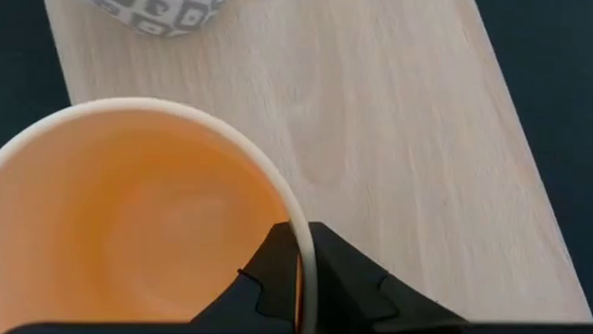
In terms of depth, which comes first from the camera: the point at column 103, row 311 or the point at column 271, row 295? Reply in plain English.
The point at column 271, row 295, by the look of it.
From where this photo was taken, how far away is the point at column 237, row 112? Reply in plain English.
0.182 m from the camera.
Which of the point at column 343, row 19 and the point at column 129, row 1 is the camera farther from? Reply in plain English.
the point at column 343, row 19
how far apart the point at column 188, row 224 and the point at column 103, row 311
Reply in plain English.
Around 0.040 m.
How much distance lies between the point at column 405, row 230 and the point at column 343, row 19, point to point? Reply in plain English.
About 0.104 m.
